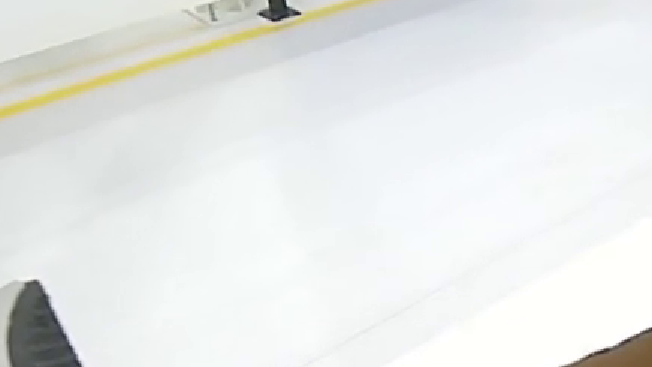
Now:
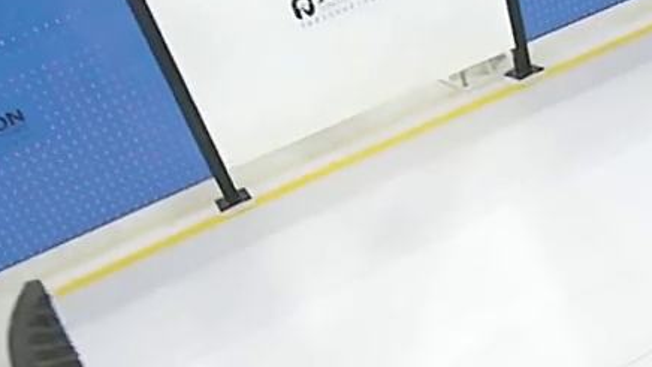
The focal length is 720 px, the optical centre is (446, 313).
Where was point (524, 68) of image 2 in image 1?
[278, 9]
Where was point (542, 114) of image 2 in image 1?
[293, 62]
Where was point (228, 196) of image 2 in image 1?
out of view
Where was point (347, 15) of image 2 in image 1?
out of view
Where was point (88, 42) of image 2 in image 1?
out of view
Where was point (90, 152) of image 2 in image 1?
out of view
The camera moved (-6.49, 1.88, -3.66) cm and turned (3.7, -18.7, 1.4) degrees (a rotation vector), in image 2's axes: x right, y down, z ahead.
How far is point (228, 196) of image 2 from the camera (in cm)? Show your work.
Same point in image 1: out of view, so can't triangulate
Estimated depth ≈ 296.1 cm
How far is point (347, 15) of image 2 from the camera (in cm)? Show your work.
Same point in image 1: out of view, so can't triangulate
Estimated depth ≈ 284.3 cm
